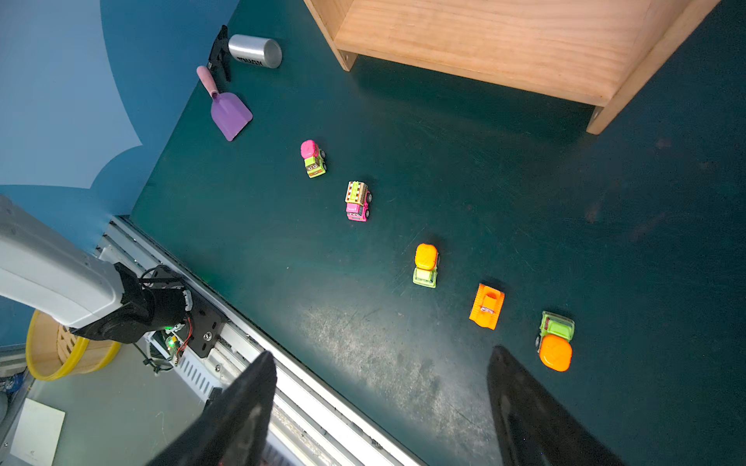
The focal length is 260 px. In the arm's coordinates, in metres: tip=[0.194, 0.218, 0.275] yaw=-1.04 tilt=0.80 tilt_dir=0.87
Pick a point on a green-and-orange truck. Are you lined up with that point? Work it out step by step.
Green-and-orange truck: at (556, 341)
Spot straight below the gripper: (438, 312)
Error right in the picture ≈ 0.118 m
Error up in the picture ≈ -0.023 m
Picture right, in the arm's axes = (cos(yaw), sin(yaw)) = (cos(-1.04), sin(-1.04)) = (0.506, -0.862)
Picture up, in the arm's axes = (-sin(yaw), cos(yaw)) = (0.862, 0.506)
Move = error right · picture right + error up · picture up = 0.118 · (0.506, -0.862) + (-0.023) · (0.862, 0.506) = (0.040, -0.113) m
Target = tip + move = (0.194, 0.218) + (0.040, -0.113) = (0.234, 0.105) m
Distance to move = √(0.040² + (-0.113)²) = 0.120 m
Lined up (within 0.02 m)? 0.120 ≥ 0.02, so no
